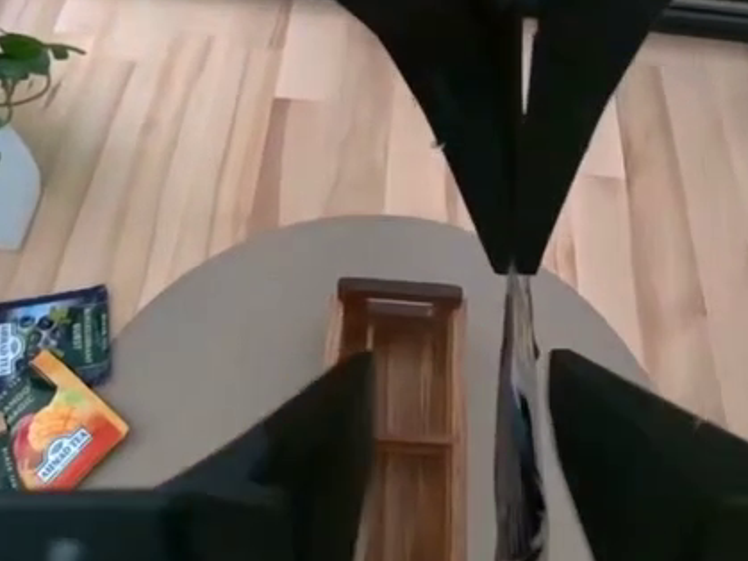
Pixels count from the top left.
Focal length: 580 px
Which side of the image centre has room free of the orange packet seen at (70,435), left or right?
Right
When adding a border on one side to centre the orange packet seen at (70,435), which side gets the border, left or right?
Left
